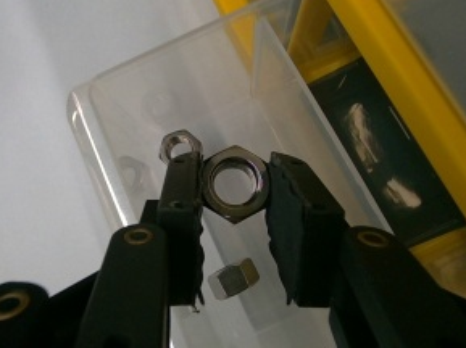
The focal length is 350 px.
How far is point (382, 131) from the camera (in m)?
0.205
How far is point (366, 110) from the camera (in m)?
0.208
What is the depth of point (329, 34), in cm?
17.0
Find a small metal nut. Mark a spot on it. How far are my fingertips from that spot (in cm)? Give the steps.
Where the fingertips would meet: at (227, 174), depth ≈ 11.2 cm
Small metal nut: at (236, 277), depth ≈ 15.9 cm
Forward = object depth − fingertip depth = 15.9 − 11.2 = 4.7 cm
Right of the fingertips ≈ 0.8 cm
Down from the fingertips ≈ 5.0 cm
Straight-line distance = √(forward² + right² + down²) = √(4.7² + 0.8² + 5.0²) = 6.9 cm
